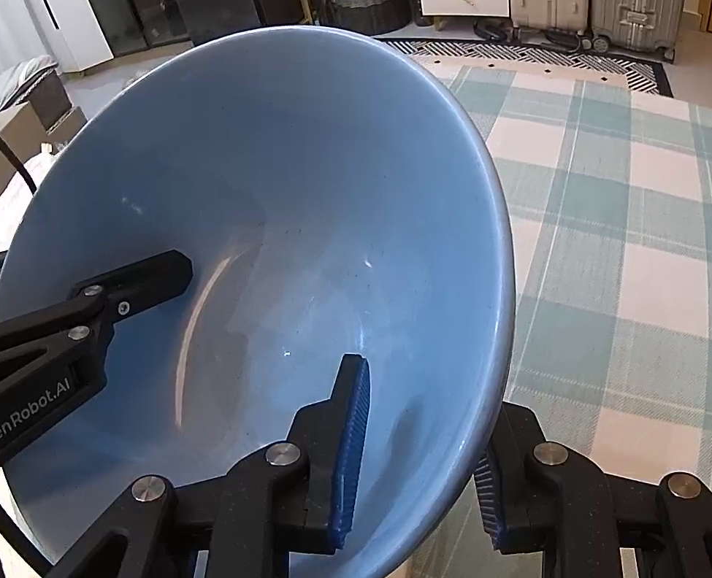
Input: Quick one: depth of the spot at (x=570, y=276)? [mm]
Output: 394 mm.
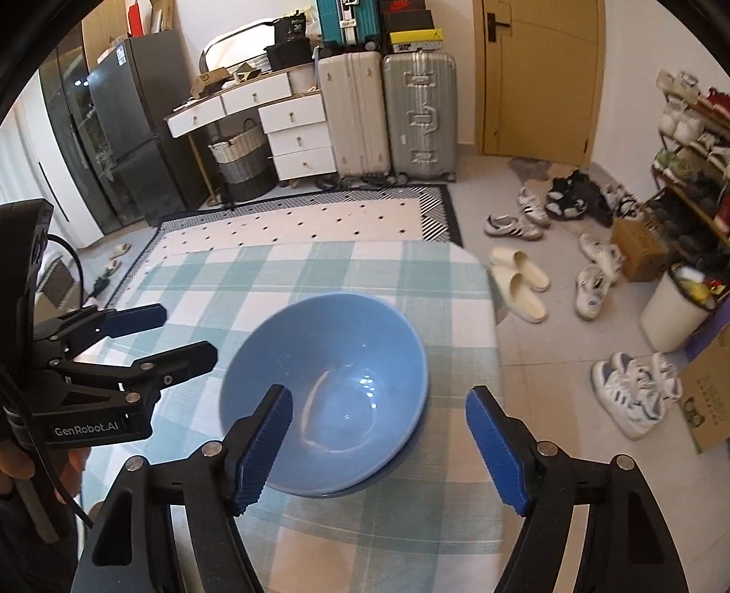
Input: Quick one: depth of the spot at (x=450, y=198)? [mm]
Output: 1743 mm.
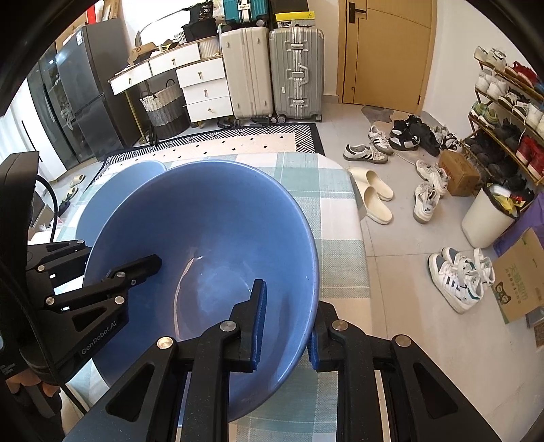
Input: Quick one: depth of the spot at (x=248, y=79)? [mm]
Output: 1390 mm.
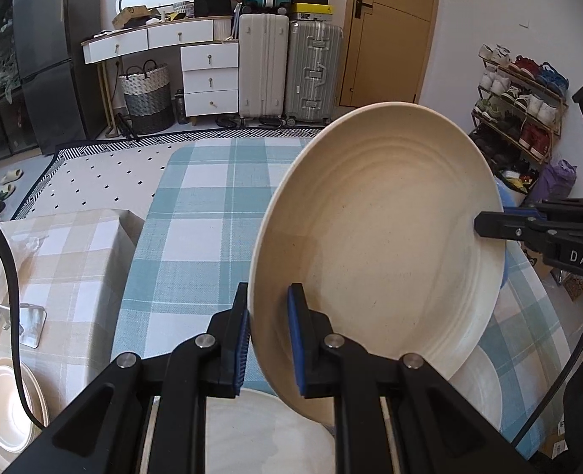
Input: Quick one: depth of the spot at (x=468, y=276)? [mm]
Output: 165 mm.
